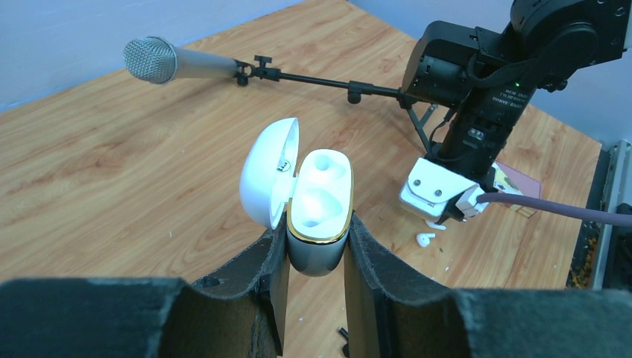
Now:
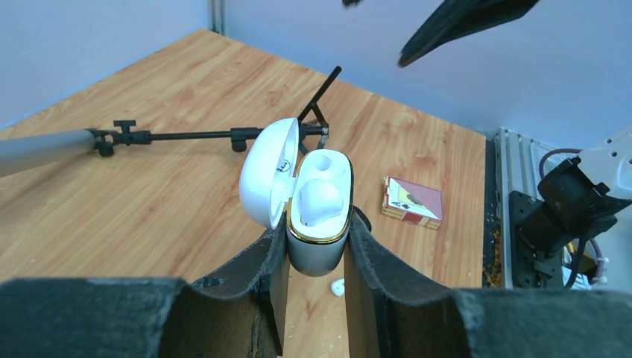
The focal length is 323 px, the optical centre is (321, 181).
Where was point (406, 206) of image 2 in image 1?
[502, 187]
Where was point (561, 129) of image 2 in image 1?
out of view
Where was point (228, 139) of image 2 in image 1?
[345, 91]
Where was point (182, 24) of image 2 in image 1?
out of view
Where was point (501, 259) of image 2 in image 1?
[594, 264]
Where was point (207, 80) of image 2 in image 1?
[329, 39]
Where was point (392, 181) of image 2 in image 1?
hidden
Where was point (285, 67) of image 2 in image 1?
[401, 39]
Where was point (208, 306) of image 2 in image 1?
on the gripper
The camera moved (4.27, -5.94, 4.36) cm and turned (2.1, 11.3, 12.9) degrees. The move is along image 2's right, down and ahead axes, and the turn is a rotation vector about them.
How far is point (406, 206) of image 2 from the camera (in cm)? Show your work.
In image 1: (502, 187)
Lens distortion: small
With the camera's turn undone = (502, 187) rotated by (-2.1, -11.3, -12.9) degrees = (424, 167)
Parallax in y = 167 - 206 = -39 px
Pixels from centre = 167 - 181 = -14 px
Depth = (focal length · move down - pixels from centre · move ahead) / parallax = (323 · (-5.94) - (-14) · 4.36) / (-39) = (-1918.62 - (-61.04)) / (-39) = -1857.58 / (-39) = 47.6 cm
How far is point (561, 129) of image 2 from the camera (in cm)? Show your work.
In image 1: out of view, so can't triangulate
Depth by eye ≈ 68.4 cm
